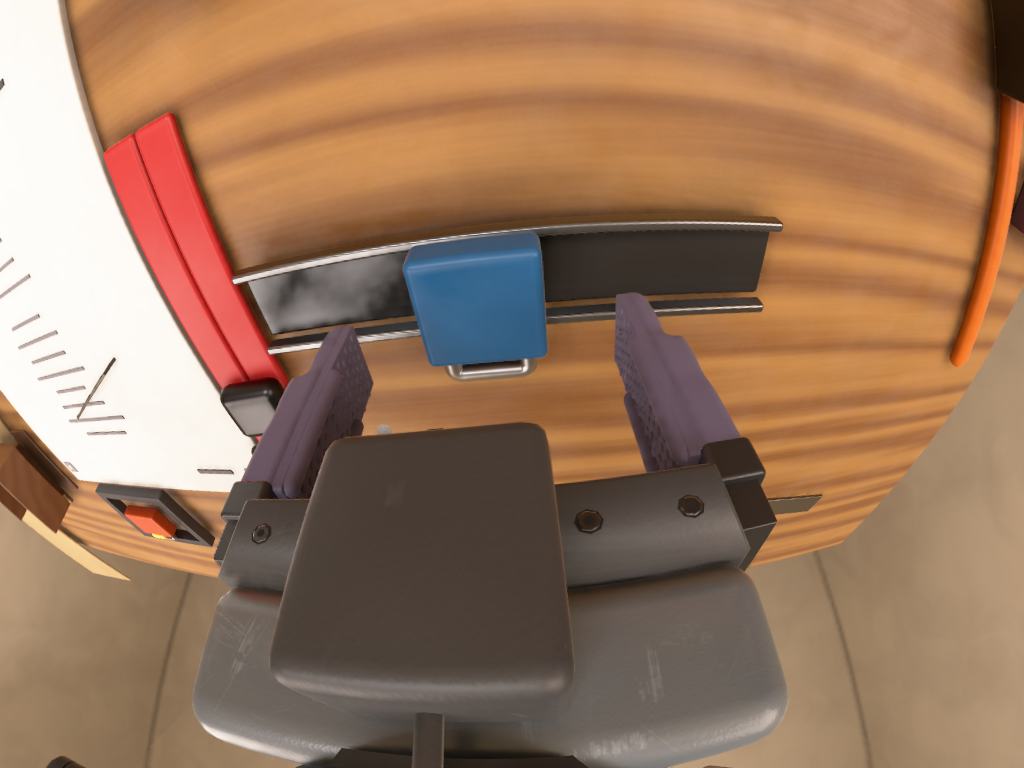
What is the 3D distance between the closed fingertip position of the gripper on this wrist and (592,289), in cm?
9.4

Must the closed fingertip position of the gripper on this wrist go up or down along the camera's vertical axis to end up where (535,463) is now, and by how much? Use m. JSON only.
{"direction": "down", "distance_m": 0.025}

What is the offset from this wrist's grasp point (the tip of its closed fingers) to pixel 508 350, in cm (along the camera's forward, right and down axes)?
(4.9, 0.8, 0.0)

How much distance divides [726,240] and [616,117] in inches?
3.42

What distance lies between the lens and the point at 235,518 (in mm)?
85

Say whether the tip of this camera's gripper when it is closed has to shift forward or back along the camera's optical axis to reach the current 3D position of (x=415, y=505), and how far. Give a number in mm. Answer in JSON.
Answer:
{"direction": "back", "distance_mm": 110}

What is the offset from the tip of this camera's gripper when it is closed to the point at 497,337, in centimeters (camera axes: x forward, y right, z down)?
(4.4, 0.3, -0.6)

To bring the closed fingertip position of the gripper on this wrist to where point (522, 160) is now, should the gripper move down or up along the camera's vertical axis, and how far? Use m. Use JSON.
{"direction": "up", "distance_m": 0.091}

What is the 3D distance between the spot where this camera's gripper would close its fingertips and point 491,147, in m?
0.100

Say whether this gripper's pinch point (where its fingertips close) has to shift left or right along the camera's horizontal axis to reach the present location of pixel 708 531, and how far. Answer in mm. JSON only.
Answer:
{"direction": "right", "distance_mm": 41}

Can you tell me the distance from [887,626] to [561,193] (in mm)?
2616

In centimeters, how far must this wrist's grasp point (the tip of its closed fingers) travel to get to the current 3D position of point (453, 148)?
10.1

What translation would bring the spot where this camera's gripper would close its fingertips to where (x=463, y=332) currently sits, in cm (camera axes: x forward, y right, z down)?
(4.2, -1.3, -0.8)

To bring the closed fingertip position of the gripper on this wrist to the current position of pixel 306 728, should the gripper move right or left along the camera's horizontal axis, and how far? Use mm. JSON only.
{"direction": "left", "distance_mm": 19}

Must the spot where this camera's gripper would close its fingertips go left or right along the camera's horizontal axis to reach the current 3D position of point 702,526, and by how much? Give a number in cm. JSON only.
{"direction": "right", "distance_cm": 4.1}

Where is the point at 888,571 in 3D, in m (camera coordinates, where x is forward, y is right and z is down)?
(1.466, 1.916, 0.954)

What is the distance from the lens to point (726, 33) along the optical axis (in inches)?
5.40

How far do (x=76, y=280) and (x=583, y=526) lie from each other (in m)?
0.377

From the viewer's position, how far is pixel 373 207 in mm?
203

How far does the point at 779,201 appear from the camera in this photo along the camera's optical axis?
196 mm
